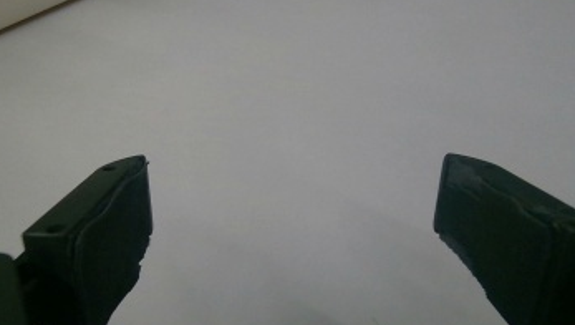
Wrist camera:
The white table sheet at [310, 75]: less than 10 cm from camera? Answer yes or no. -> No.
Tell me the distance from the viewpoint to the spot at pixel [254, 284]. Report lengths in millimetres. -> 139 mm.
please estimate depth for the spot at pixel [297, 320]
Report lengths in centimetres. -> 13.0 cm.
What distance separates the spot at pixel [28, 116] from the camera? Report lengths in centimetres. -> 21.3 cm.
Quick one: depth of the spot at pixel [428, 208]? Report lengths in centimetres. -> 16.4 cm.
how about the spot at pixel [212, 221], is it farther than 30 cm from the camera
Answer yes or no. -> No.
